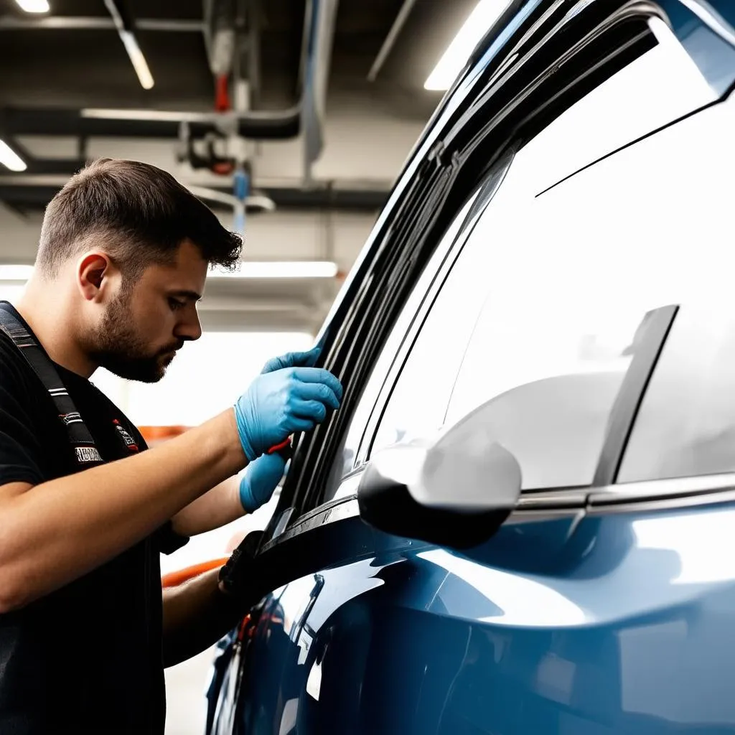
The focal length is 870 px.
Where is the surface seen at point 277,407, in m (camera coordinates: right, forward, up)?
(-0.15, 1.42, -0.06)

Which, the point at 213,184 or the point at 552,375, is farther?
the point at 213,184

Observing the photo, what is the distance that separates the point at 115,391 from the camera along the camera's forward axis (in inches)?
591

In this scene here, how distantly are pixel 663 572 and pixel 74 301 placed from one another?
1.33m

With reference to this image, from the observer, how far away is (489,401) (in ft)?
2.19

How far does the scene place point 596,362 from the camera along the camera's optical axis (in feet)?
2.19

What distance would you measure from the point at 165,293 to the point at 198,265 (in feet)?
0.34

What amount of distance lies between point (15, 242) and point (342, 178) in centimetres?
484

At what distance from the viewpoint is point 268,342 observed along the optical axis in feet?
49.9

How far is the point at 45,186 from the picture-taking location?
11.0 metres

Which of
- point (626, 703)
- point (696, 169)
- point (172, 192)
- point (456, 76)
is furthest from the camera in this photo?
point (172, 192)

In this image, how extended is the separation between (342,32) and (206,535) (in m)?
5.89

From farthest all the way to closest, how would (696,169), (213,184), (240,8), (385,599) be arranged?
(213,184) → (240,8) → (385,599) → (696,169)

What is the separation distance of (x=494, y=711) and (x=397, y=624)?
0.69ft

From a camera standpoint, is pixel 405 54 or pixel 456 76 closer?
pixel 456 76

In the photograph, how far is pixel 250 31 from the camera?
912 centimetres

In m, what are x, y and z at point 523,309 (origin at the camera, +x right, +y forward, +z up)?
(0.15, 0.84, 0.06)

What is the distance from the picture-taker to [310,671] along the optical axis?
3.52ft

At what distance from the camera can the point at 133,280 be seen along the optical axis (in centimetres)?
167

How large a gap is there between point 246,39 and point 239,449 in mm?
8830

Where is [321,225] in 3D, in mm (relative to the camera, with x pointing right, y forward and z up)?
(-675, 12672, 2078)

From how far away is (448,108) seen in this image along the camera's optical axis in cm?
109

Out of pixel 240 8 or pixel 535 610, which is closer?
pixel 535 610
